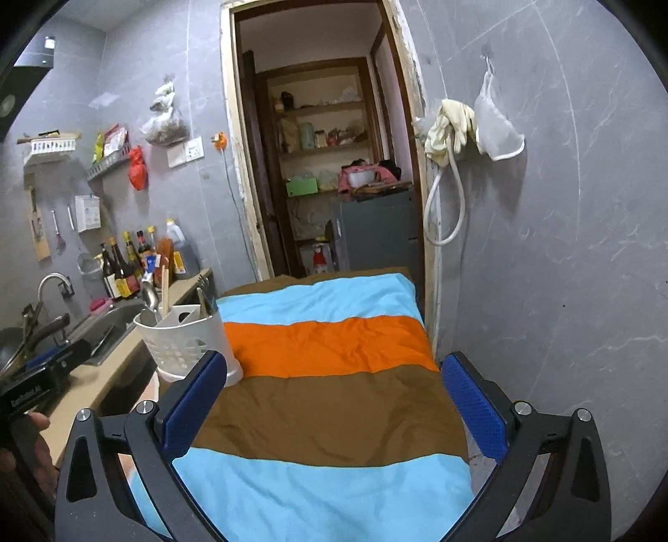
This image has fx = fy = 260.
Checking: how far is the point at (493, 453) from my camera right now?
5.6cm.
Please compute the straight-line distance between the point at (326, 377) and the point at (299, 192).
186.9cm.
How long would a straight line from the point at (246, 95) to the point at (165, 197) be?
56.9cm.
Guess how far the point at (492, 225) is from the lens.
72.1cm.
What's the distance to the point at (165, 197) from the camera position?
88.4cm.
